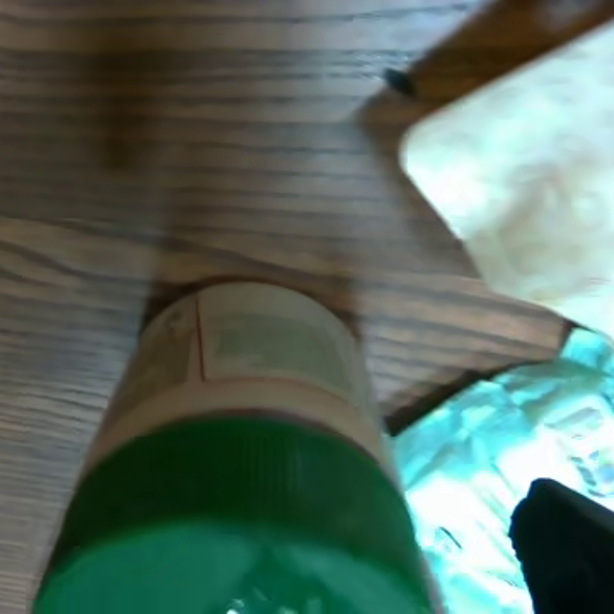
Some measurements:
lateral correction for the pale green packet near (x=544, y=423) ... right: 3 inches
